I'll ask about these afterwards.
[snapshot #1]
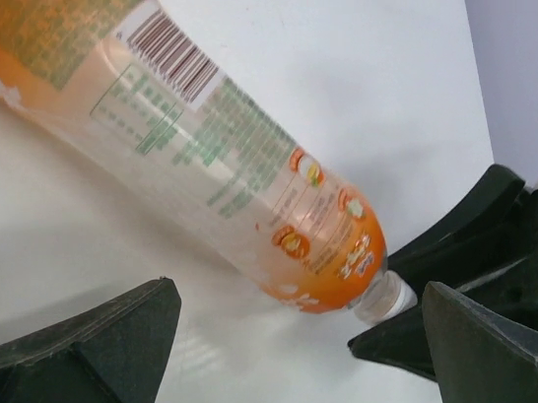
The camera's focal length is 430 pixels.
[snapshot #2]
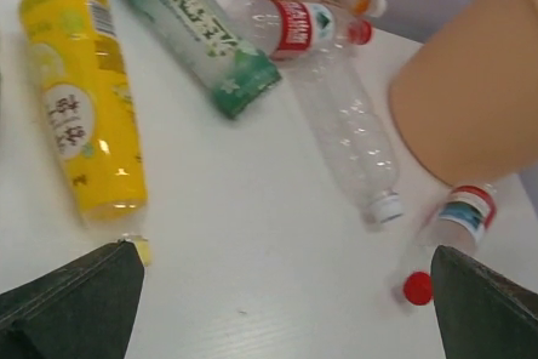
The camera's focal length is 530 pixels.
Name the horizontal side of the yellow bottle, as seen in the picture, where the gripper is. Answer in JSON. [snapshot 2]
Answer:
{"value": "right"}
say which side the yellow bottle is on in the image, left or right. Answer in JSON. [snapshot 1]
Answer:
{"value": "left"}
